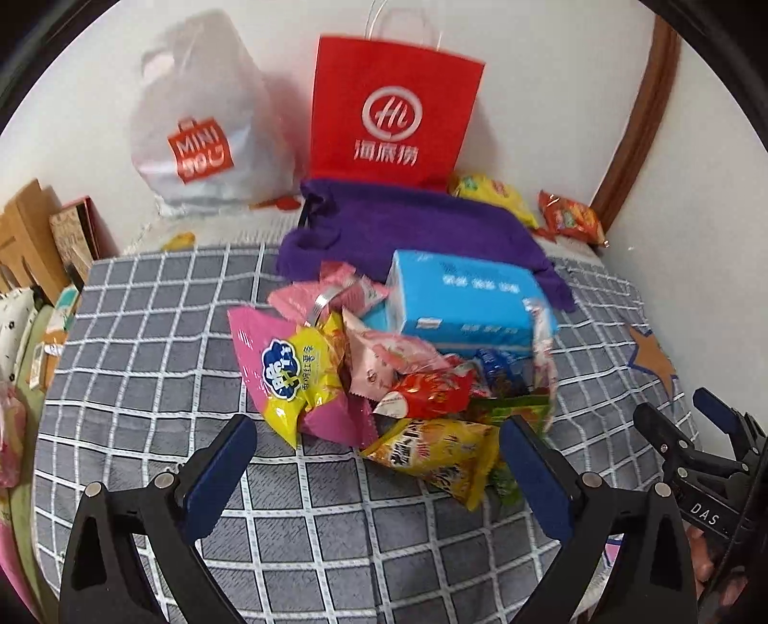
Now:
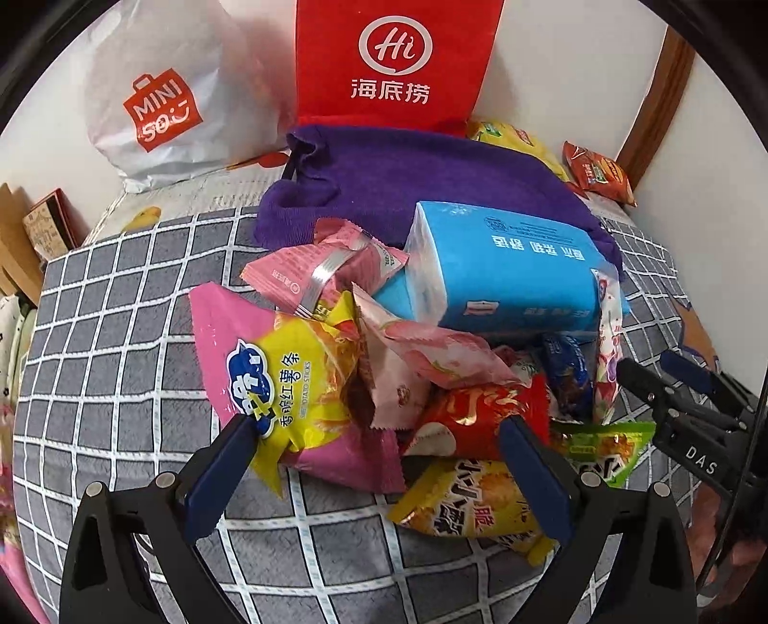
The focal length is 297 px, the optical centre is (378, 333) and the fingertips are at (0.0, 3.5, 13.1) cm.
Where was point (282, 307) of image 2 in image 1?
[298, 320]
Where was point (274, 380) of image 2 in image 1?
[299, 360]
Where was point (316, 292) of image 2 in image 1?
[316, 313]
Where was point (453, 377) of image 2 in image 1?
[407, 365]
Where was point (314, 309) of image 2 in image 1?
[315, 323]
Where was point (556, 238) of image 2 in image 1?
[496, 277]
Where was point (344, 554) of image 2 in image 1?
[328, 484]
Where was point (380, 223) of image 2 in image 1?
[371, 264]
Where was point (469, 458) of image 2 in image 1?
[417, 418]
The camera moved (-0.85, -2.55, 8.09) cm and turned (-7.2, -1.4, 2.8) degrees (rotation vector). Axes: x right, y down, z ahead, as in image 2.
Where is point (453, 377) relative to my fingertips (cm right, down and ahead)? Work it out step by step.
In image 1: (407, 365)
Lens distortion: small
Without the rotation = (407, 365) rotated by (7.2, 1.4, -2.8) degrees = (415, 326)
Shift in y = 326 - 377 = -51 px
Pixels from centre = 326 - 333 = -7 px
Depth = (focal length * move down - pixels from centre * move ahead) / shift = (297 * (-2.55) - (-7) * 8.09) / (-51) = (-757.35 - (-56.63)) / (-51) = -700.72 / (-51) = 13.7 cm
Right of the camera ≈ 3.6 cm
Down from the camera ≈ 2.1 cm
From the fingertips = (right, down, depth) - fingertips = (3.6, 2.1, 13.7) - (0.0, 3.5, 13.1) = (3.6, -1.4, 0.6) cm
Between the fingers? maybe
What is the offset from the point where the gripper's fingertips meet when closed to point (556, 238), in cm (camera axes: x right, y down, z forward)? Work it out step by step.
In image 1: (496, 277)
Lens distortion: too large to triangulate
Depth ≈ 17.4 cm
Right of the camera ≈ 12.5 cm
Down from the camera ≈ -6.7 cm
From the fingertips = (right, down, depth) - fingertips = (12.5, -6.7, 17.4) - (0.0, 3.5, 13.1) = (12.5, -10.2, 4.3) cm
Between the fingers? no
